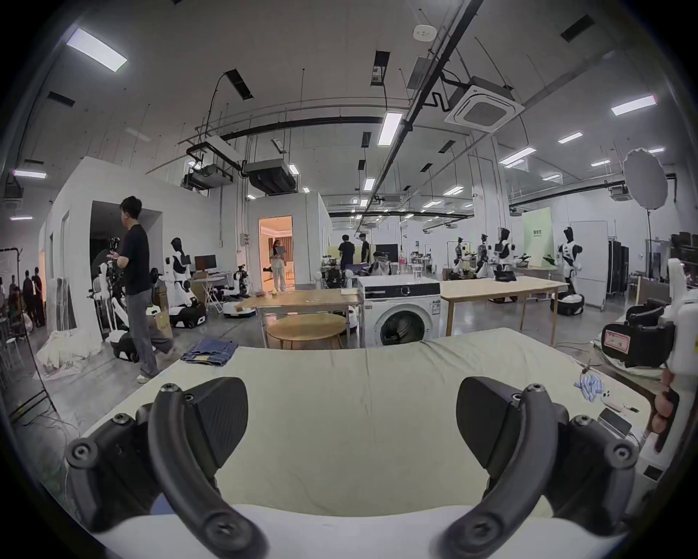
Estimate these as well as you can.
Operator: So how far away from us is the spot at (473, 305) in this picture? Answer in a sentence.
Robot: The camera sees the spot at (473, 305) at a depth of 148.7 inches.
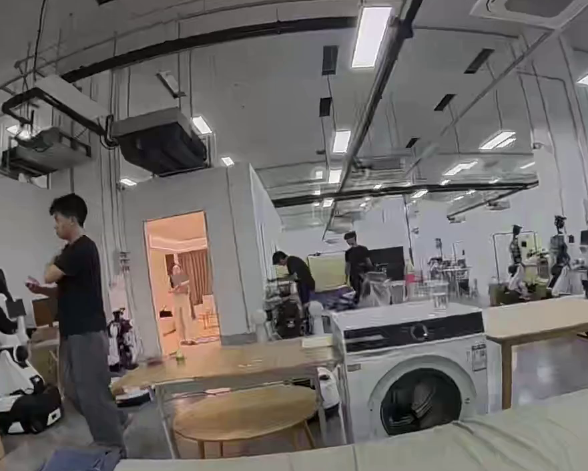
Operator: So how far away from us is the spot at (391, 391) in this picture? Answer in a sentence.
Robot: The camera sees the spot at (391, 391) at a depth of 52.9 inches.
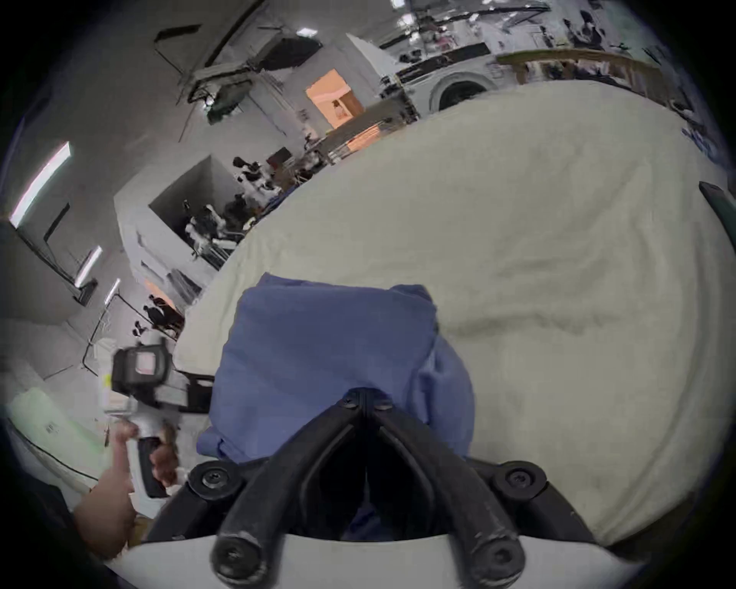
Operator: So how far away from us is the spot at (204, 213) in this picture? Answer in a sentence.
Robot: The camera sees the spot at (204, 213) at a depth of 95.7 inches.
